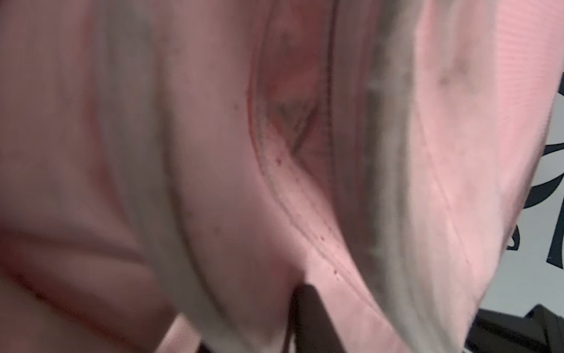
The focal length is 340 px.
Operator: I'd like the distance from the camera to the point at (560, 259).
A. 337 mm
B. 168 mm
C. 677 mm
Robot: C
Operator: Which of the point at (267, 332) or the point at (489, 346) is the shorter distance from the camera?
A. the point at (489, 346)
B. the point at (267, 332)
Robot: B
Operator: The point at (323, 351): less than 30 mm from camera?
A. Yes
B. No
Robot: B
